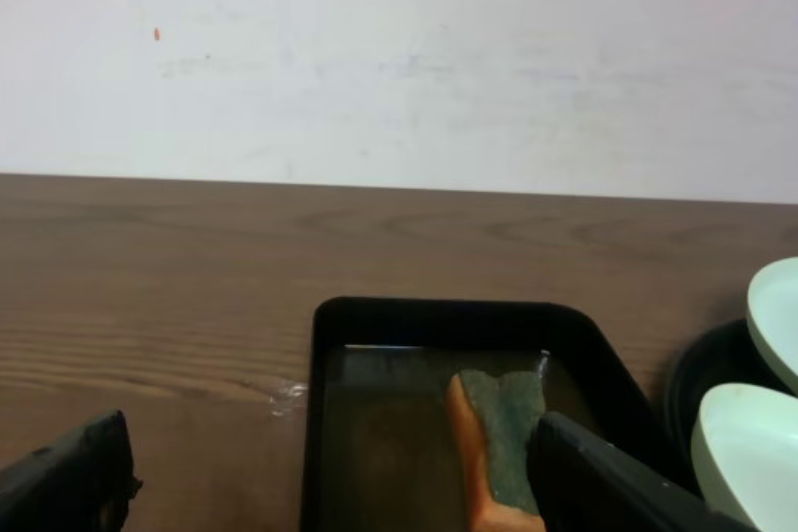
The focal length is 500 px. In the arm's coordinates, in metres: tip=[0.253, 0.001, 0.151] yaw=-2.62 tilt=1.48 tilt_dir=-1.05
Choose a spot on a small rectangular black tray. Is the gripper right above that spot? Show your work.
Small rectangular black tray: at (395, 344)
Where the gripper would land: below the image
Gap right in the image ≈ 0.051 m
Gap up in the image ≈ 0.212 m
Image right, in the arm's axes = (cos(yaw), sin(yaw)) = (cos(-2.62), sin(-2.62)) = (-0.867, -0.498)
Image up, in the arm's axes = (-sin(yaw), cos(yaw)) = (0.498, -0.867)
Move = gap right × image right + gap up × image up = 0.051 × (-0.867, -0.498) + 0.212 × (0.498, -0.867) = (0.061, -0.209) m
New position = tip + move = (0.253, 0.001) + (0.061, -0.209) = (0.314, -0.208) m
Length of the move = √(0.061² + (-0.209)²) = 0.218 m
Lined up (within 0.02 m)? 0.218 ≥ 0.02, so no
